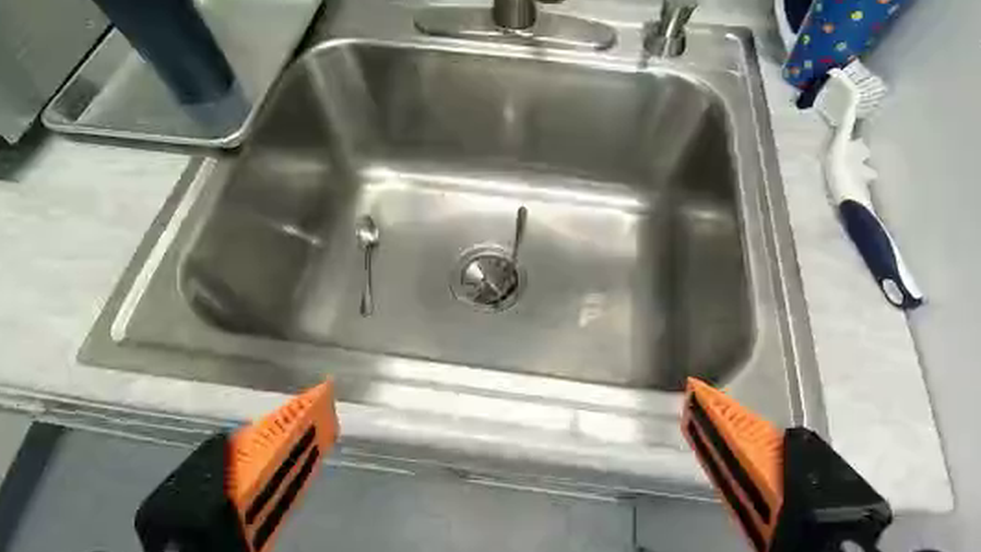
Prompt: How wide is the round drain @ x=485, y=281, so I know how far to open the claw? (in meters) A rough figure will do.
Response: 0.10 meters

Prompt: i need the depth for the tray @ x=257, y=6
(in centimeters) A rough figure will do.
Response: 59 centimeters

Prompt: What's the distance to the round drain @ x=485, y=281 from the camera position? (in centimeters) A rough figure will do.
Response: 65 centimeters

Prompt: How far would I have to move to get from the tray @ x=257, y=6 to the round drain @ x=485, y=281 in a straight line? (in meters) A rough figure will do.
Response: 0.48 meters

